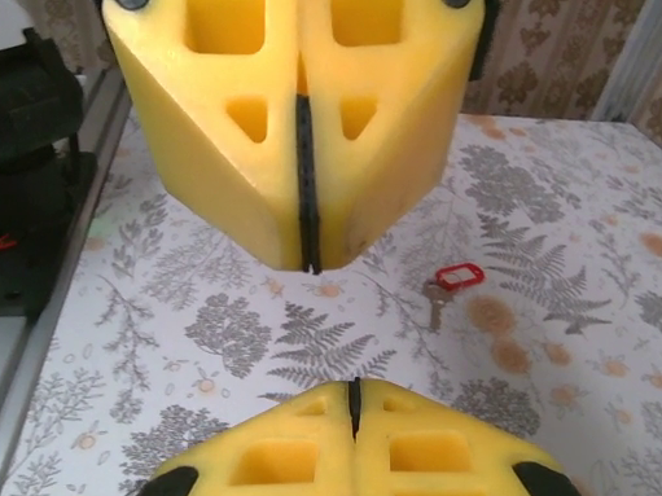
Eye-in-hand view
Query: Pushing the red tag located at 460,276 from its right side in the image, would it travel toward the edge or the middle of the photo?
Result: The middle.
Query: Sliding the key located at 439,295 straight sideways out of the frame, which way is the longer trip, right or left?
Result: Left.
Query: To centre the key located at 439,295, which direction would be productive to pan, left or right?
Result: Right.
